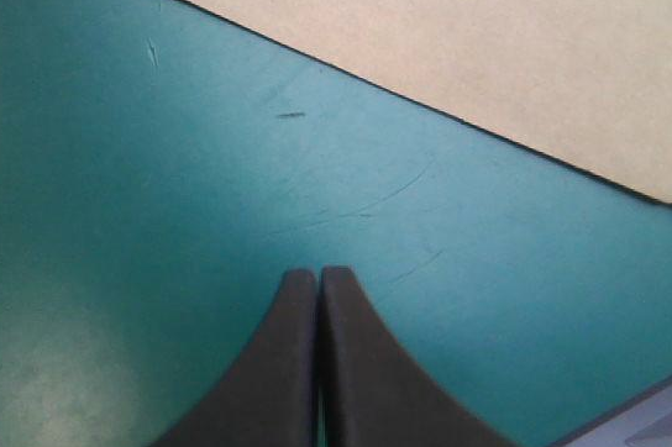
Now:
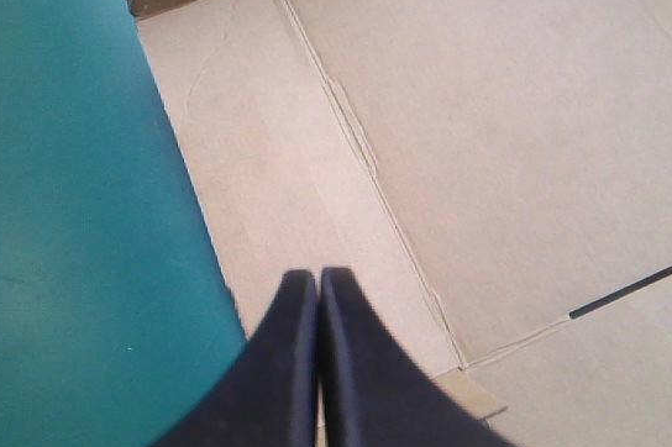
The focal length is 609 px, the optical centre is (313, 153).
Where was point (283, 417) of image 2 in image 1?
on the gripper
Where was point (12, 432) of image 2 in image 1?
out of view
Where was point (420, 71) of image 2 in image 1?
out of view
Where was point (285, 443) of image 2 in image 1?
on the gripper
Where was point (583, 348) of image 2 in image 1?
[547, 48]
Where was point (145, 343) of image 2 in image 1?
out of view
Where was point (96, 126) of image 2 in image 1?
out of view
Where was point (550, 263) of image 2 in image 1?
out of view
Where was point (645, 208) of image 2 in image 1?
out of view
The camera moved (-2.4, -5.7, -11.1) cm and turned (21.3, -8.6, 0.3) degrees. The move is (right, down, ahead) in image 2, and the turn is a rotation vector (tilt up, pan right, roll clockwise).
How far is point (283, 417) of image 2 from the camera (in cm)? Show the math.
Same point in image 1: it moves with the camera, so can't triangulate
Estimated depth ≈ 7.0 cm
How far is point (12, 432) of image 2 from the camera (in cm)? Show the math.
Same point in image 1: out of view, so can't triangulate
Estimated depth ≈ 30.8 cm
